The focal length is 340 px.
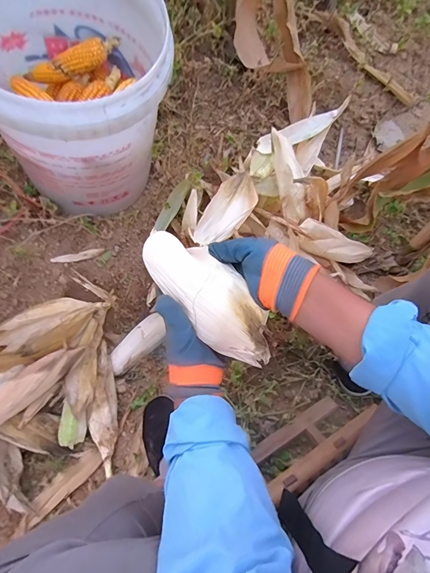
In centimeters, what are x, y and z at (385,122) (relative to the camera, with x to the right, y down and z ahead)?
(54.5, -52.7, 107.5)

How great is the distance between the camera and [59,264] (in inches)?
28.63

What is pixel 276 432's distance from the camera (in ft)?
2.143

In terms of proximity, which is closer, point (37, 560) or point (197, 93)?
point (37, 560)

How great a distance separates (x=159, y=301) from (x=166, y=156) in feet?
1.816

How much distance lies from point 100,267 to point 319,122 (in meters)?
0.599

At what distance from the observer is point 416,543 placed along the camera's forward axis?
0.224 m

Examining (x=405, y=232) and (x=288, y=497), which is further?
(x=405, y=232)

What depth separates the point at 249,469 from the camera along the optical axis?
35.6 centimetres

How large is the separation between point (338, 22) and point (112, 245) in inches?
35.62

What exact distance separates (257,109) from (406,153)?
1.425 feet

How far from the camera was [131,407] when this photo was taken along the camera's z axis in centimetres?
72.1

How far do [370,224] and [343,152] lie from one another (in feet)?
1.322

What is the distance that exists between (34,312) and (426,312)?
2.164 feet

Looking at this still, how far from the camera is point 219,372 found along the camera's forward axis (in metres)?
0.413

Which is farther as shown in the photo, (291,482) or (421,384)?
(291,482)

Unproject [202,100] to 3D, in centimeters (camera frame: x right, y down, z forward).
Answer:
(-3.3, -48.9, 88.6)

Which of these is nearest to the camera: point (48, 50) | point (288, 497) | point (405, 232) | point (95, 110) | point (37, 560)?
point (37, 560)

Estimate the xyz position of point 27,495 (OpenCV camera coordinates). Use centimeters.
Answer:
(-35.0, 39.2, 62.9)

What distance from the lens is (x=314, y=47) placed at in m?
0.960

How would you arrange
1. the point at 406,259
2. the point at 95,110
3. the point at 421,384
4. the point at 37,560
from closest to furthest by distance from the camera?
the point at 37,560 → the point at 421,384 → the point at 95,110 → the point at 406,259

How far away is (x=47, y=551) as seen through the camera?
0.902 ft

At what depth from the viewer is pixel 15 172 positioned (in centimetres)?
73.3
